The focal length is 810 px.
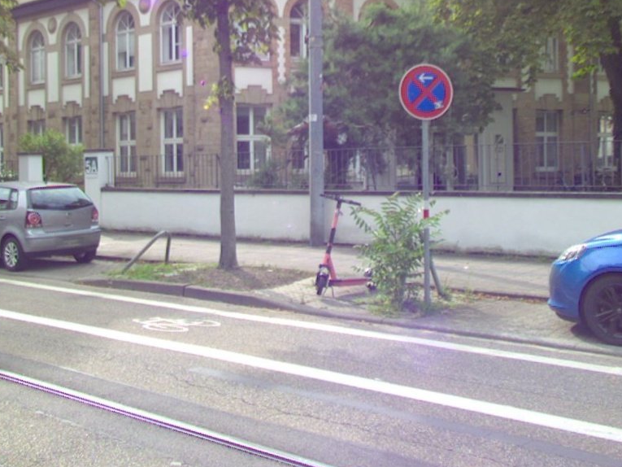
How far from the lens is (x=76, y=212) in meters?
13.5

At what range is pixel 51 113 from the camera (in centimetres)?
3055

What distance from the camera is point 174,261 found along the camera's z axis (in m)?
13.6

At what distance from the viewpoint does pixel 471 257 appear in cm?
1316

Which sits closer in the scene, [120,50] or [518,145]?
[120,50]

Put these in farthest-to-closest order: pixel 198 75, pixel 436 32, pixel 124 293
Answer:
1. pixel 198 75
2. pixel 436 32
3. pixel 124 293

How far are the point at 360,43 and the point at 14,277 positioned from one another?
11808 millimetres

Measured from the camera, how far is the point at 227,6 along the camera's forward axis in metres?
10.9

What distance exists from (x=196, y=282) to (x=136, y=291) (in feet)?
3.14

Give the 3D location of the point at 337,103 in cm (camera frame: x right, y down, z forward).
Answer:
(62, -303, 1945)

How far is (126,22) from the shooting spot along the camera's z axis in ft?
92.8

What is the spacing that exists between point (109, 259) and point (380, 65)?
30.6ft

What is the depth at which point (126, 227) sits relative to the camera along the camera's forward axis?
61.4 ft

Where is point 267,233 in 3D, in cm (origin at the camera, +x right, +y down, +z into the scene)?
(-87, 1, 1603)

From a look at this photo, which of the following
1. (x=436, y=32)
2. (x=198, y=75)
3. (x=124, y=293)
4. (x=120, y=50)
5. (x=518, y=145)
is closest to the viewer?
(x=124, y=293)

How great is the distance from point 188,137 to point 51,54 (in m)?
8.41

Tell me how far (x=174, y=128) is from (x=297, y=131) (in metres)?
9.33

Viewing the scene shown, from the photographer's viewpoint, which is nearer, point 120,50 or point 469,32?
point 469,32

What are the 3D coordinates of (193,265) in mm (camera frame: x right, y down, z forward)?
(-1942, 509, 13217)

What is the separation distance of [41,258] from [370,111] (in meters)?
9.89

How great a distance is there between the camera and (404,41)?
20.3 meters

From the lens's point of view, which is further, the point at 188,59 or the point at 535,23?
the point at 188,59

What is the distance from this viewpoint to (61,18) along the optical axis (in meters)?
29.9
